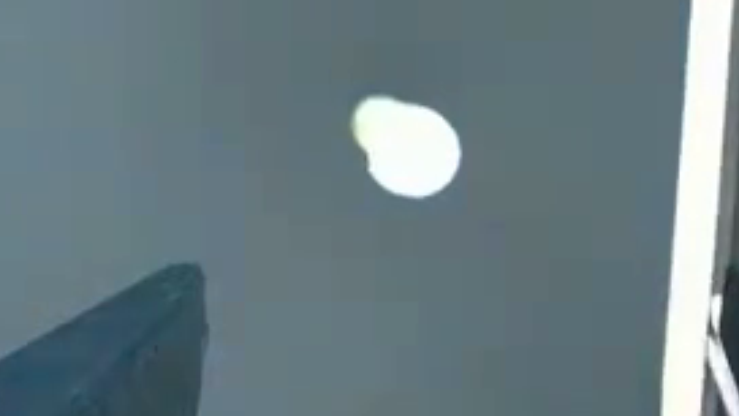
Prompt: Report the depth value at the spot at pixel column 262, row 161.
Response: The depth is 12.5 inches.

Prompt: Report the depth value at the spot at pixel column 387, row 88.
Response: The depth is 12.6 inches.

Prompt: Report the depth value at the spot at pixel column 158, row 20.
Response: The depth is 11.8 inches.

